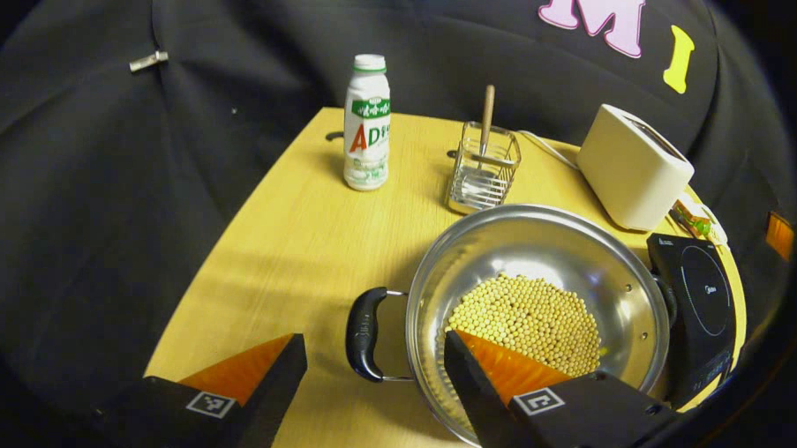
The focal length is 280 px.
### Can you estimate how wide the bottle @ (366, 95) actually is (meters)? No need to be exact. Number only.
0.05

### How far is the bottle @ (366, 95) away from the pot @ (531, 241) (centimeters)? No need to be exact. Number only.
26

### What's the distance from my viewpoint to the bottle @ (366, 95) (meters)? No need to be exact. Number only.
0.30

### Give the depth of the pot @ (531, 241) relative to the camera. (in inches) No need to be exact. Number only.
11

